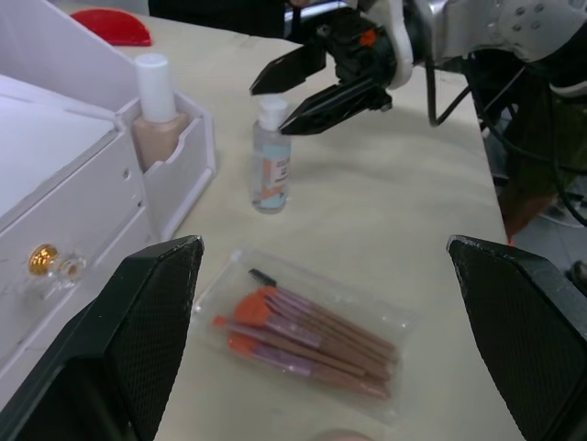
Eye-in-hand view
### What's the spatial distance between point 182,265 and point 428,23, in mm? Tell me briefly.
Best guess: 280 mm.

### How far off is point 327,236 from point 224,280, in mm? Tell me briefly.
Somewhere around 101 mm.

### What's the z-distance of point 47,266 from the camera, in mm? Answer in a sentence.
It's about 164 mm away.

